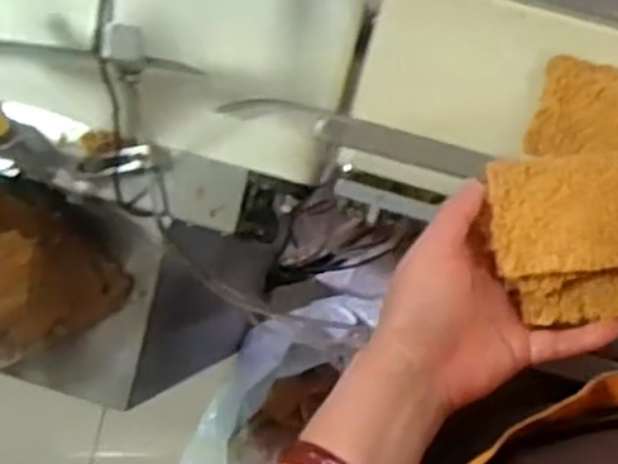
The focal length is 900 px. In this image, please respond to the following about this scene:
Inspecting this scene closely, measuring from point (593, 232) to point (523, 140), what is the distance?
98mm

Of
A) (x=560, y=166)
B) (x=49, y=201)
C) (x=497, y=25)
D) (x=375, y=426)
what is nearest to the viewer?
(x=375, y=426)

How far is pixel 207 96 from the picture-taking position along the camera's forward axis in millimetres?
616

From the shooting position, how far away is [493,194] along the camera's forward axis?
19.97 inches

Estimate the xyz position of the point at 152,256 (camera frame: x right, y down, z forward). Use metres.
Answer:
(-0.125, 0.021, 0.750)

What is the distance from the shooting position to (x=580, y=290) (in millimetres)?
509

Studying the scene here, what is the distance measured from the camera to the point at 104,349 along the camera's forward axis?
75.9 cm

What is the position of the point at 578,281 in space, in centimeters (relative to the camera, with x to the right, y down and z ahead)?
(15.9, 2.9, 50.9)

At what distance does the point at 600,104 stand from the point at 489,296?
6.10 inches

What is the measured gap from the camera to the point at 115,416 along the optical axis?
1.41 meters

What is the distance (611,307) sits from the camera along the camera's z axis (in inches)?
19.97

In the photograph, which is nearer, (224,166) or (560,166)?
(560,166)

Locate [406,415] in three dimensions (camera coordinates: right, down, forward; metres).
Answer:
(0.051, 0.095, 0.454)

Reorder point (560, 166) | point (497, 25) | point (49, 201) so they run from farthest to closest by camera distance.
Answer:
point (49, 201) → point (497, 25) → point (560, 166)

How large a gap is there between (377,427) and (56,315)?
1.233 ft

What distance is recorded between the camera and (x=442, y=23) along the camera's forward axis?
597 millimetres

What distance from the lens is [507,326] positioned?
1.659 feet

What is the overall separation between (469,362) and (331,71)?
238mm

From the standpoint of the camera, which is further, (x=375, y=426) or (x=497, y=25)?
(x=497, y=25)

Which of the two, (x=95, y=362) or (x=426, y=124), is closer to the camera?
(x=426, y=124)

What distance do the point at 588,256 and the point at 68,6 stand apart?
1.288 ft

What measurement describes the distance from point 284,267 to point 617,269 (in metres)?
0.63

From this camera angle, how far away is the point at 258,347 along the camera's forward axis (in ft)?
3.29
